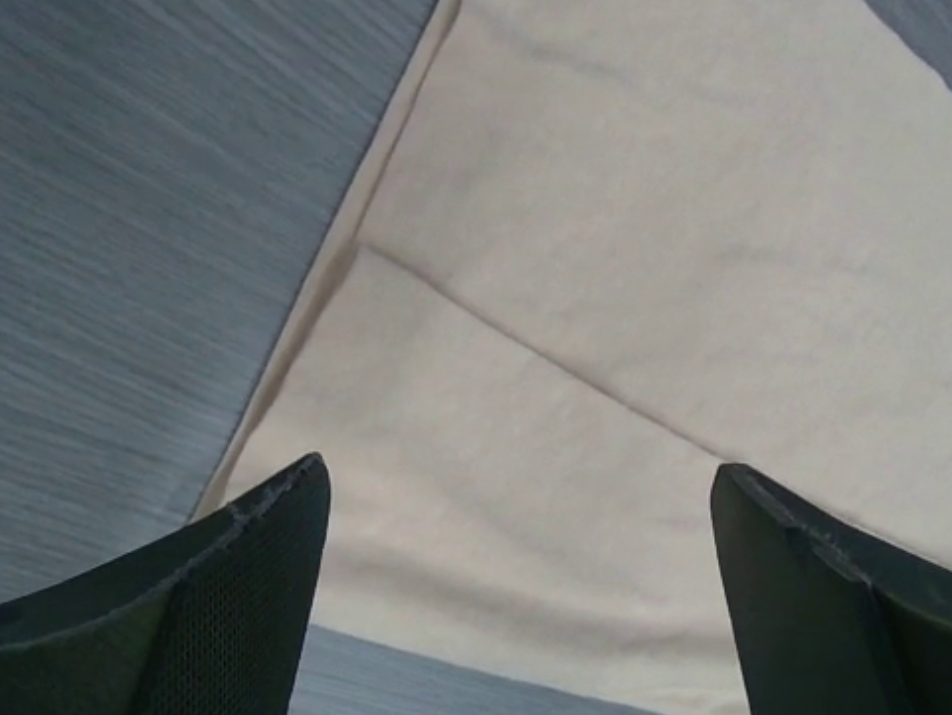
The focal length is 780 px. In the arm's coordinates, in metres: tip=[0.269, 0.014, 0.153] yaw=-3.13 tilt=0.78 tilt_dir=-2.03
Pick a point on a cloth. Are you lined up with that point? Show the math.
Cloth: pixel (721, 224)
Where the gripper would land if lowered straight down: (368, 358)
Offset right in the picture ≈ 0.148 m
Offset up in the picture ≈ 0.045 m
Picture right, in the arm's axes = (cos(yaw), sin(yaw)) = (cos(-3.13), sin(-3.13)) = (-1.000, -0.012)
Picture up, in the arm's axes = (-sin(yaw), cos(yaw)) = (0.012, -1.000)
Move = offset right * picture right + offset up * picture up = 0.148 * (-1.000, -0.012) + 0.045 * (0.012, -1.000) = (-0.147, -0.047) m
New position = tip + move = (0.269, 0.014) + (-0.147, -0.047) = (0.122, -0.033) m
Distance to move = sqrt((-0.147)^2 + (-0.047)^2) = 0.154 m
Lined up (within 0.02 m)? 0.154 >= 0.02, so no
